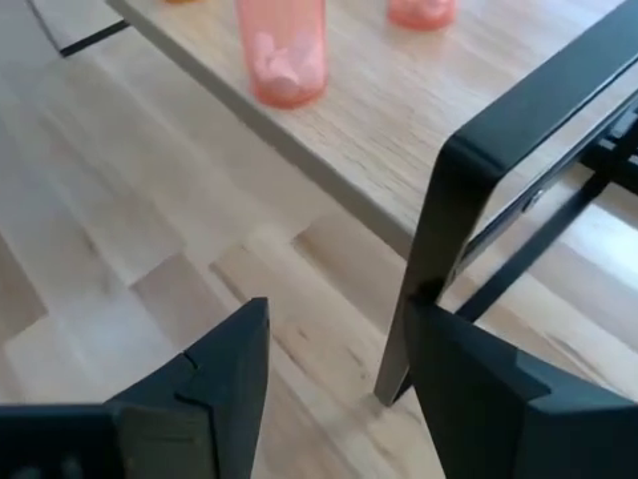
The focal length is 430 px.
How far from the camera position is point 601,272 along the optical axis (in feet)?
0.851

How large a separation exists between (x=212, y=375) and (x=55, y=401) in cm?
20.9

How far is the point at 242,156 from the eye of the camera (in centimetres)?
31.1

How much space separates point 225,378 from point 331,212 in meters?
0.223

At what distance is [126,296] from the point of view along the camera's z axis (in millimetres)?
254

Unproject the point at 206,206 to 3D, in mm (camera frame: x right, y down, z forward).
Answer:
(-76, -22, 288)

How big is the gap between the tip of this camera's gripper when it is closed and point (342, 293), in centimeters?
14.5

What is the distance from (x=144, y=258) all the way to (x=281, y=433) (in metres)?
0.135

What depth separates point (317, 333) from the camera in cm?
24.1

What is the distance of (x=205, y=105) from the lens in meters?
0.340

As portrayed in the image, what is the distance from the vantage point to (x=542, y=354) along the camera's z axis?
0.234 meters

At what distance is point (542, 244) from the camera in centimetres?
27.0

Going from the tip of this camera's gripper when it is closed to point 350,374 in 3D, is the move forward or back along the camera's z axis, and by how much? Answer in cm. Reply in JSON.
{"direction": "forward", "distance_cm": 11.9}

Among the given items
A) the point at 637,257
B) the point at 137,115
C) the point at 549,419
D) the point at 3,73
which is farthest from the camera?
the point at 3,73

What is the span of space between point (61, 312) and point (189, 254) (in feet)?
0.266

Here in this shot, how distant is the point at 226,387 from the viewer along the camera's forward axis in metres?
0.064

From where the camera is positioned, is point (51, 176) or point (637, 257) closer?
point (637, 257)

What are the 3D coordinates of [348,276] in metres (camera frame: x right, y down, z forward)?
(0.018, 0.022, 0.259)

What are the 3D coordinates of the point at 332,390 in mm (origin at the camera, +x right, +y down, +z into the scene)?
(7, 78, 224)

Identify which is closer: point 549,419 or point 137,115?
point 549,419

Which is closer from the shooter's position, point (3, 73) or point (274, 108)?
point (274, 108)

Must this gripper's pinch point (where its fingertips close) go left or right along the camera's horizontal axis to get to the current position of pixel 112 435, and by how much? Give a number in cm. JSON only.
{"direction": "left", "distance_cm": 2.3}

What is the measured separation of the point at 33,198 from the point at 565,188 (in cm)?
36.5

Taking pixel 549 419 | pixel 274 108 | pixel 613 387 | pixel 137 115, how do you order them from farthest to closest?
pixel 137 115 → pixel 613 387 → pixel 274 108 → pixel 549 419

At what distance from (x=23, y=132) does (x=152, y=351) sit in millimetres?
224

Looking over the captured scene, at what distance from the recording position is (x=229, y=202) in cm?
28.9

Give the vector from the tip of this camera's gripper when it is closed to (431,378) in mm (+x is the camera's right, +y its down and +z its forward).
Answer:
(17, 10, -20)
